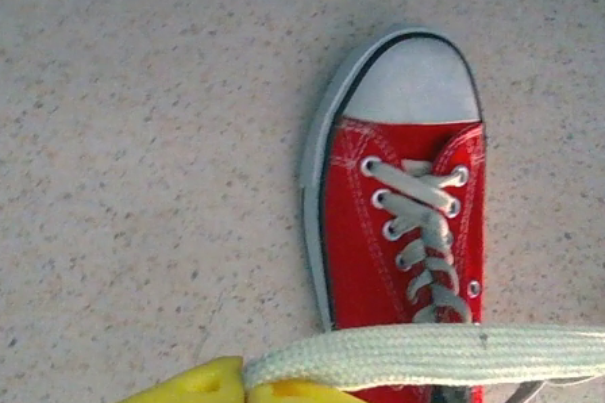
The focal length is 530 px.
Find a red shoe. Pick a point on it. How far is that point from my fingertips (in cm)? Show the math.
Where the fingertips would meet: pixel (246, 391), depth ≈ 9.3 cm
Red shoe: pixel (393, 164), depth ≈ 24.7 cm
Forward = object depth - fingertip depth = 24.7 - 9.3 = 15.4 cm
Right of the fingertips ≈ 7.1 cm
Down from the fingertips ≈ -5.0 cm
Straight-line distance = √(forward² + right² + down²) = √(15.4² + 7.1² + (-5.0)²) = 17.7 cm
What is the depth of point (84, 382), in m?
0.253
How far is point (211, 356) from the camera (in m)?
0.264
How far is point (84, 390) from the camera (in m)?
0.253
